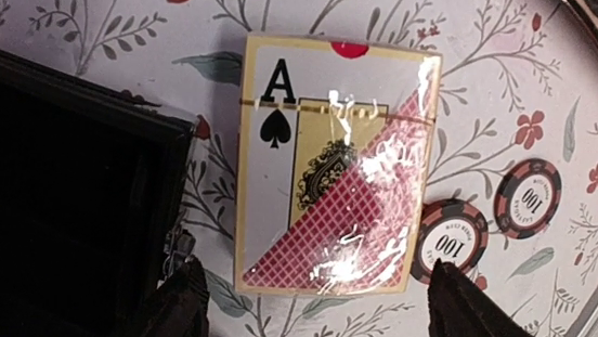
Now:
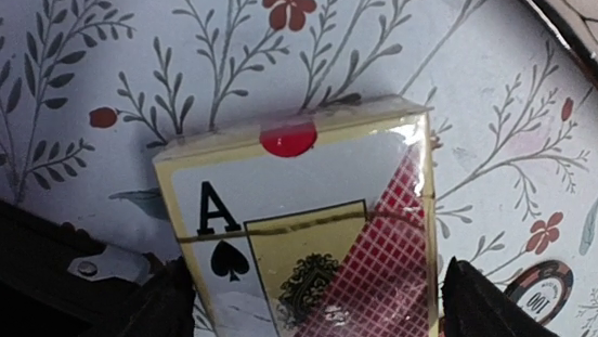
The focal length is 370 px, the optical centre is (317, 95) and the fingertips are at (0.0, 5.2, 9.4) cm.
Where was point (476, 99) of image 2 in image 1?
[462, 1]
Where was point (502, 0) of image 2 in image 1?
out of view
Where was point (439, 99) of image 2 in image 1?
out of view
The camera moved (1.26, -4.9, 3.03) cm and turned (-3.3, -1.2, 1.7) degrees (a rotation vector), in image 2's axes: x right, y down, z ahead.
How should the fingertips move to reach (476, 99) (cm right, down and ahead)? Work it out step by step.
Same point in image 1: (462, 1)
Lens distortion: noticeable, but triangulation still works here
With the camera's turn undone = (462, 1) rotated by (3.3, 1.2, -1.7) degrees = (470, -27)
Shift in y = -27 - 99 = -126 px
Pixels from centre = -27 - 95 = -122 px
Depth = (focal length * move down - pixels from centre * move ahead) / shift = (370 * (-4.9) - (-122) * 3.03) / (-126) = (-1813 - (-369.66)) / (-126) = -1443.34 / (-126) = 11.5 cm
Right of the camera ~ 5.2 cm
Down from the camera ~ 0.1 cm
Offset = (right, down, depth) - fingertips = (5.2, 0.1, 11.5) - (0.0, 5.2, 9.4) = (5.2, -5.1, 2.1) cm
Between the fingers? no
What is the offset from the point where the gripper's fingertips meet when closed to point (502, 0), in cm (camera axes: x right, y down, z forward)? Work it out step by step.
Same point in image 1: out of view, so can't triangulate
Estimated depth ~ 10.2 cm
Right of the camera ~ 5.7 cm
Down from the camera ~ -2.9 cm
Offset = (right, down, depth) - fingertips = (5.7, -2.9, 10.2) - (0.0, 5.2, 9.4) = (5.7, -8.1, 0.8) cm
Between the fingers? no
